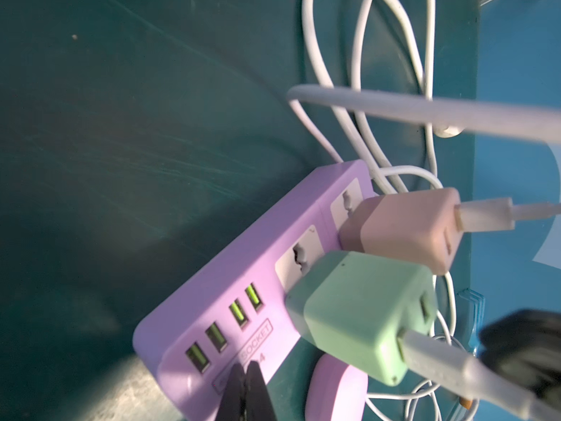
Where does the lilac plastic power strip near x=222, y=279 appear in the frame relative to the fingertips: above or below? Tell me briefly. In the frame, the lilac plastic power strip near x=222, y=279 is above the fingertips.
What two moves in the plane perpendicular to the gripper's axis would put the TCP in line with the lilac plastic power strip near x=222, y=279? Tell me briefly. It's 1.0 centimetres to the left and 2.4 centimetres up.
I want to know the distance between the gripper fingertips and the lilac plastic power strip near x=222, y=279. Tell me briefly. About 3.3 centimetres.
